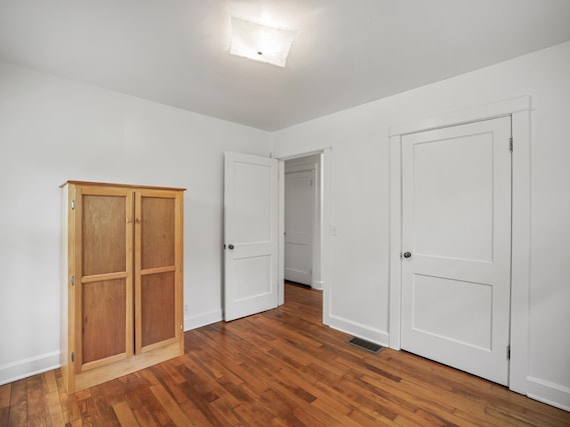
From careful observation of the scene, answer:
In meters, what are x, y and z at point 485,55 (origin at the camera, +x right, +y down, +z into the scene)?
(1.46, -1.15, 2.09)

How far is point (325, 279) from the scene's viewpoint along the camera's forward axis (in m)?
3.32

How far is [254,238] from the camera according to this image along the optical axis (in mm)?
3671

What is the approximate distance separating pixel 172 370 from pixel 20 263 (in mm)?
1494

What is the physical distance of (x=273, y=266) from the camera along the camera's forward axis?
3880 millimetres

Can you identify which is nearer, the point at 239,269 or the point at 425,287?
the point at 425,287

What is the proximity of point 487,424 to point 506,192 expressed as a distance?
1.58 m

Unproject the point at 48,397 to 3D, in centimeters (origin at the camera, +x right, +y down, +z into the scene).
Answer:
(-169, 132, 198)

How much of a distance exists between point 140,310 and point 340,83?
2.61 meters

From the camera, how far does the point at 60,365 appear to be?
2.35m

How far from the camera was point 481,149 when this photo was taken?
2.28 m

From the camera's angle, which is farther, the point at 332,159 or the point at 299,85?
the point at 332,159

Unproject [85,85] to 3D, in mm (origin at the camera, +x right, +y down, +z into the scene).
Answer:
(-1805, -1159, 2519)

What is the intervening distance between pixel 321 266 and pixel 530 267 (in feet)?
10.5

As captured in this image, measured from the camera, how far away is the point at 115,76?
238 cm

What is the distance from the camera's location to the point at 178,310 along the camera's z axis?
2.56 meters

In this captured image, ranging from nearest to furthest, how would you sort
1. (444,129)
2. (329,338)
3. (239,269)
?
(444,129) → (329,338) → (239,269)

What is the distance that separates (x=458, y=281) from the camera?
2402 mm

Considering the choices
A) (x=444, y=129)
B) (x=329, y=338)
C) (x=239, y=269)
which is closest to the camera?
(x=444, y=129)

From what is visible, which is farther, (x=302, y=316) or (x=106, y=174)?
(x=302, y=316)

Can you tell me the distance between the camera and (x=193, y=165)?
326cm

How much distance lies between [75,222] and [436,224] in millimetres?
2900

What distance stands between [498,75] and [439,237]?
1.34m
